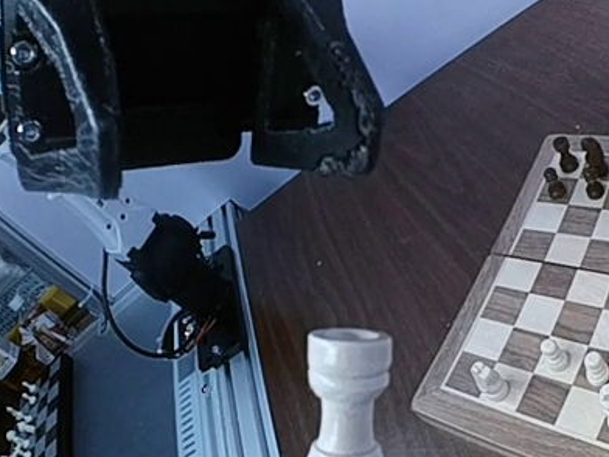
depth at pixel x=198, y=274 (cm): 61
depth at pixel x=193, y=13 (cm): 14
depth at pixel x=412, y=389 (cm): 41
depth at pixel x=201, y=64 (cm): 15
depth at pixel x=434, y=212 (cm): 53
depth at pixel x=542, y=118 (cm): 52
